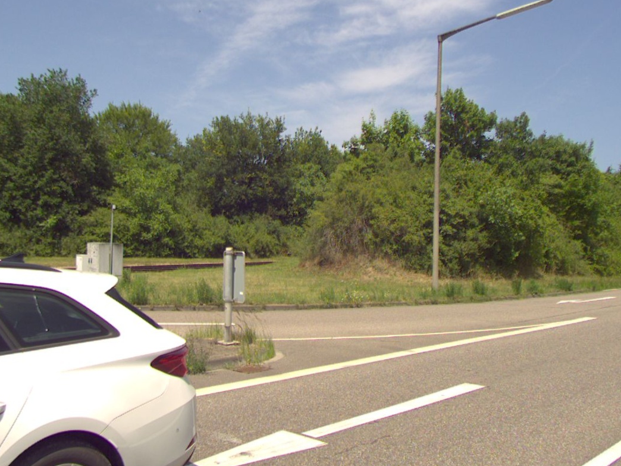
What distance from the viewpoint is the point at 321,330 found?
11618mm

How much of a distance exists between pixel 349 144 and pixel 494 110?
26.3ft

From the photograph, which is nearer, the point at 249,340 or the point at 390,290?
the point at 249,340

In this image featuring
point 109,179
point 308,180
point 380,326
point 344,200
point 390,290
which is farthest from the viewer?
point 308,180

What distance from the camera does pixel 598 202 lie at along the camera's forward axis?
120ft

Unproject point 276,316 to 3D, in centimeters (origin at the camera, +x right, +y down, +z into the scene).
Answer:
(-84, 191, 1403)

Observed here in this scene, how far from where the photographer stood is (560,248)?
3434 cm

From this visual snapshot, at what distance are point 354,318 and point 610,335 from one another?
5.07 meters

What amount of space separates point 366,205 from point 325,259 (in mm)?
3211

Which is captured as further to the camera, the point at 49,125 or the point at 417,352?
the point at 49,125

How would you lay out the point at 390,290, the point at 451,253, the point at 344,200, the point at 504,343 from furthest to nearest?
1. the point at 344,200
2. the point at 451,253
3. the point at 390,290
4. the point at 504,343

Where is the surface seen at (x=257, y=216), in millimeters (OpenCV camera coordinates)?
(-5111, -1461, 55818)

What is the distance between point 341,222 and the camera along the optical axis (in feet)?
92.3

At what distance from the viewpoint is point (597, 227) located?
3829 centimetres

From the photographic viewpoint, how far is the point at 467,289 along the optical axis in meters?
21.4

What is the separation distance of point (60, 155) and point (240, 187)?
17.7 meters

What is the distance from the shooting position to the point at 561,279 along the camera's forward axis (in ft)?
94.0

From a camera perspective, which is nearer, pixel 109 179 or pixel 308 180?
pixel 109 179

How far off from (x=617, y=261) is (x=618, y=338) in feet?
102

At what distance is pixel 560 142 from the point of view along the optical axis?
41.0 meters

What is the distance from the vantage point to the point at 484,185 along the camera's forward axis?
98.2 ft

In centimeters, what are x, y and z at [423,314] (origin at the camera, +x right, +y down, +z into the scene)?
(278, 197, 1526)

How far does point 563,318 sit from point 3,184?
3676 cm
